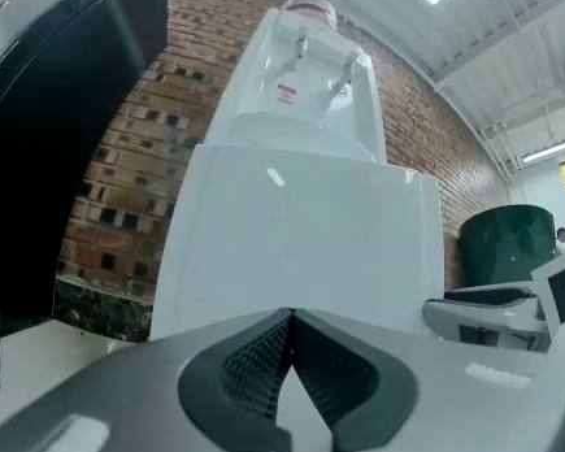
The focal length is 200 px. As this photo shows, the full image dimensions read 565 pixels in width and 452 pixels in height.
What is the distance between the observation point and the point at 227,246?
171 millimetres

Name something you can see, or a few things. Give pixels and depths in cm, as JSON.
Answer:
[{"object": "door", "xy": [300, 239], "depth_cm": 17.9}]

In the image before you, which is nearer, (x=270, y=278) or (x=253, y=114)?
(x=270, y=278)

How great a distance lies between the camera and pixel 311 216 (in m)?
0.187

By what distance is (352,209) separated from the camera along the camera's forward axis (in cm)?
19.4

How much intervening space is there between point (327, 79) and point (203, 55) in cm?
65.8

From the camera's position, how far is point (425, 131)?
4.098 feet

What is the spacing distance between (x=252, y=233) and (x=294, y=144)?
13.0cm

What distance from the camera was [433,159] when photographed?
1.209 metres

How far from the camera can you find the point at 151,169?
1.696 feet

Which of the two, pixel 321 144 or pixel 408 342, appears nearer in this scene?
pixel 408 342

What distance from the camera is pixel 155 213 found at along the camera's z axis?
19.92 inches

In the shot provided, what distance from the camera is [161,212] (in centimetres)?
51.4

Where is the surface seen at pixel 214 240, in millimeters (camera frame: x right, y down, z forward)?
(-61, 14, 172)

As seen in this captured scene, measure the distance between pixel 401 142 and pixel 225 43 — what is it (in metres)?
1.133

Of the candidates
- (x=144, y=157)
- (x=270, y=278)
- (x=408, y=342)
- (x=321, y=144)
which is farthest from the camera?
(x=144, y=157)

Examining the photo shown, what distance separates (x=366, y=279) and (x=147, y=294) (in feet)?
1.807

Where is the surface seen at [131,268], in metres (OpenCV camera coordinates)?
(-0.410, 0.117, 0.459)
